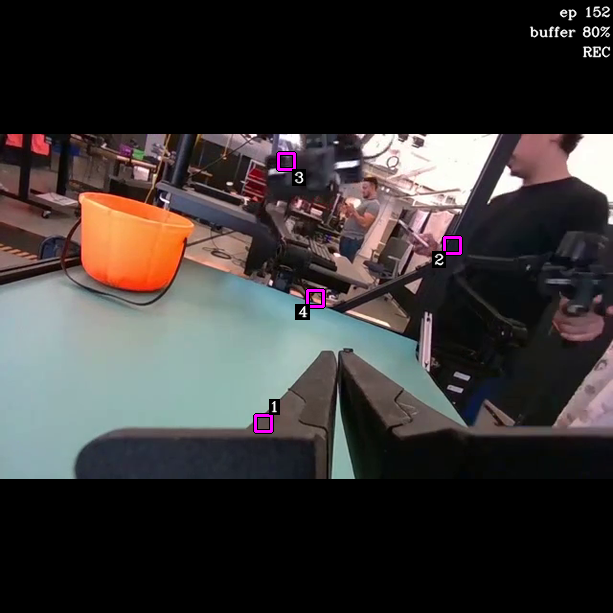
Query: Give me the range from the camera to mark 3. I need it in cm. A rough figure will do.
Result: 58
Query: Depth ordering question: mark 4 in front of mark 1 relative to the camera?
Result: No.
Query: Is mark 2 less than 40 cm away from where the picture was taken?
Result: No.
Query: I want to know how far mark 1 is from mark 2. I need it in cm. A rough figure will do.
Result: 83
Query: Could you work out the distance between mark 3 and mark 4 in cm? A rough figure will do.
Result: 41
